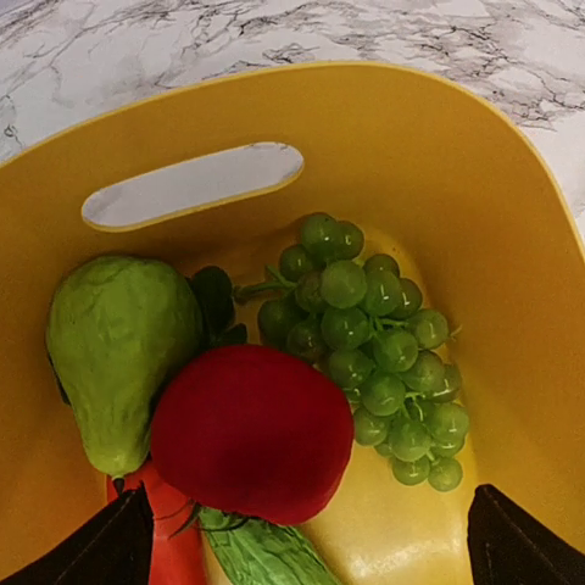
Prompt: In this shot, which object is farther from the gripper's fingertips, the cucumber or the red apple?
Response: The cucumber

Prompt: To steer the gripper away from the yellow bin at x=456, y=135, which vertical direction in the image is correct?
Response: Down

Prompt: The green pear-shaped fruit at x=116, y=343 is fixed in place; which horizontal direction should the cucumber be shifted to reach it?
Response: Left

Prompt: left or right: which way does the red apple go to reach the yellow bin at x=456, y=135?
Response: Right

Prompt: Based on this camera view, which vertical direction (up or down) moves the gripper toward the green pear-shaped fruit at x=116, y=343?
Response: Up

